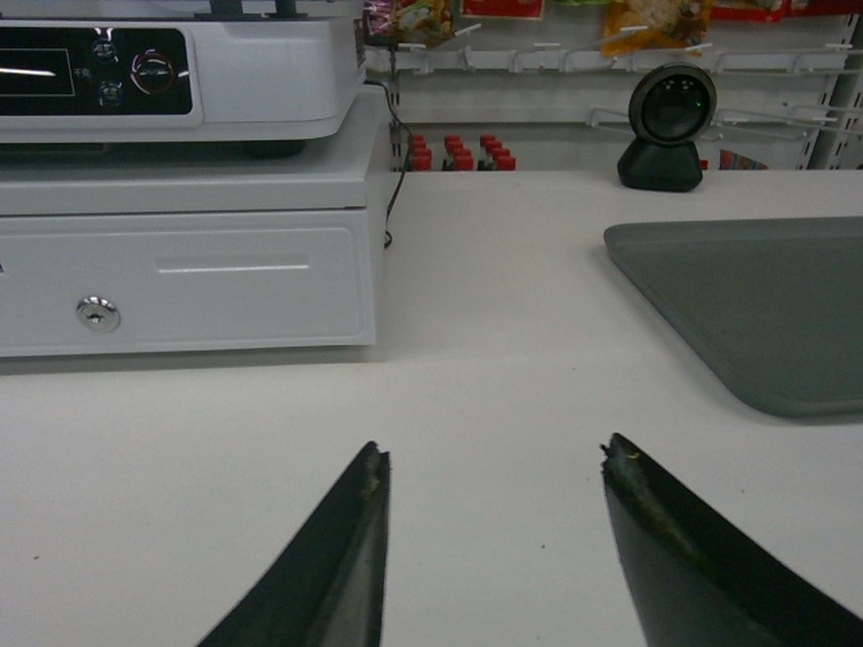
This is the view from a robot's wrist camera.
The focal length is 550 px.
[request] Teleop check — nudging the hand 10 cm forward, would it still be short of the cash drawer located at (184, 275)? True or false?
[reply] True.
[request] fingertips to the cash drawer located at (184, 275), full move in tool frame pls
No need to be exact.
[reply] Move the gripper 0.14 m to the left, 0.05 m down and 0.19 m forward.
